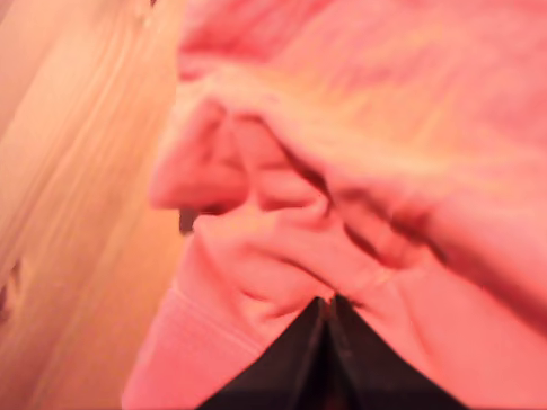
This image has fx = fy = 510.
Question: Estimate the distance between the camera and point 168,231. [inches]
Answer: 7 inches

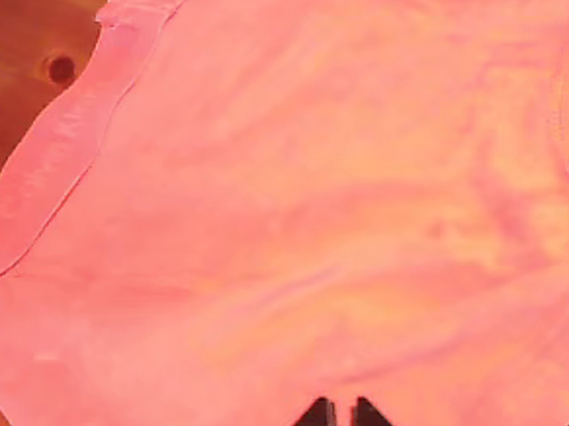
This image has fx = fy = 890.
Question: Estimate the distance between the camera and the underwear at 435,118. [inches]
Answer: 12 inches

